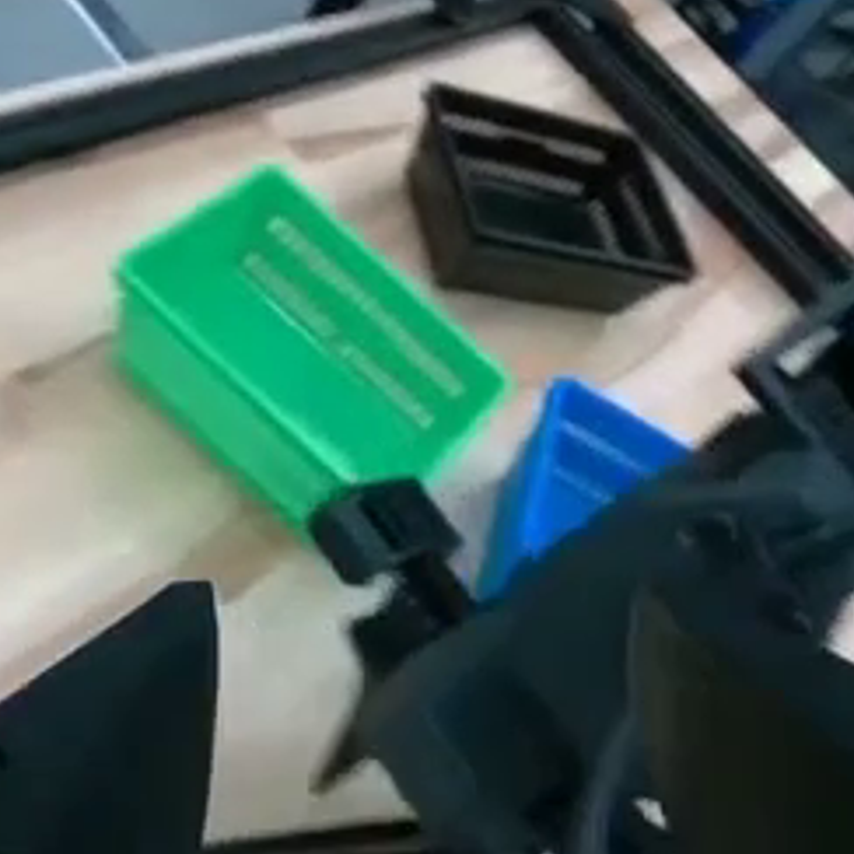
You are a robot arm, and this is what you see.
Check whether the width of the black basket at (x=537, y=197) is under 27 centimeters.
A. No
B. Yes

B. Yes

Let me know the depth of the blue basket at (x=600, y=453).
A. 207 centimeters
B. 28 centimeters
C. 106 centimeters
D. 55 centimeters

D. 55 centimeters

